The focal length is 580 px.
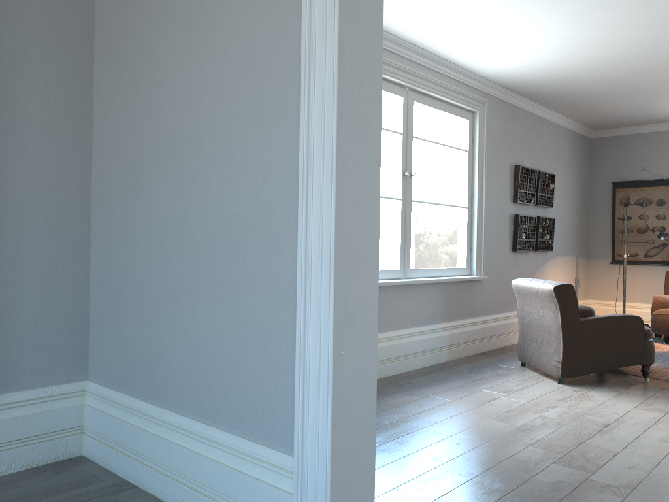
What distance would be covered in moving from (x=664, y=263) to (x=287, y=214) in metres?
7.20

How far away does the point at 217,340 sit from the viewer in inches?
86.5

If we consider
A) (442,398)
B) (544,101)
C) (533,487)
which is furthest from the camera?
(544,101)

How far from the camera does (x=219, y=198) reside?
2.20 meters

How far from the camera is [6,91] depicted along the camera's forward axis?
2611 mm

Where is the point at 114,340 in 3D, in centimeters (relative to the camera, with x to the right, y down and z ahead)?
(-104, 44, 273)

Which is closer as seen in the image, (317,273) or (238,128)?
(317,273)

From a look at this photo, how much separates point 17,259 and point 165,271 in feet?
2.53

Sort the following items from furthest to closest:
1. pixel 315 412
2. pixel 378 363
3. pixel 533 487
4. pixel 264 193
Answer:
pixel 378 363 → pixel 533 487 → pixel 264 193 → pixel 315 412

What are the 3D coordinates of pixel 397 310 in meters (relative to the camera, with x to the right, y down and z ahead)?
(0.53, 0.53, 4.86)

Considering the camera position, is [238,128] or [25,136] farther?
[25,136]

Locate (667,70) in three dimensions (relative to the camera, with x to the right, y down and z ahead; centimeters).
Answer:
(310, -164, 540)

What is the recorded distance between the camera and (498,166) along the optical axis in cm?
618

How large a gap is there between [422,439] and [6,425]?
6.72 feet

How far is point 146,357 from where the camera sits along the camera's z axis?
2538 millimetres

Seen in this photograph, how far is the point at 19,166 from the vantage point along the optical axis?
8.72 feet

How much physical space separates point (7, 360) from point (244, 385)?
4.20 feet

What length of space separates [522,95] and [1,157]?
210 inches

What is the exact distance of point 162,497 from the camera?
237 cm

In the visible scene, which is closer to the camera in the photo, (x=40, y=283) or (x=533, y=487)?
(x=533, y=487)

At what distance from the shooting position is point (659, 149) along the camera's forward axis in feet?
25.1

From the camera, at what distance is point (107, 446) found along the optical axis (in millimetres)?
2688

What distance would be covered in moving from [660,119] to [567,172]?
1280 mm
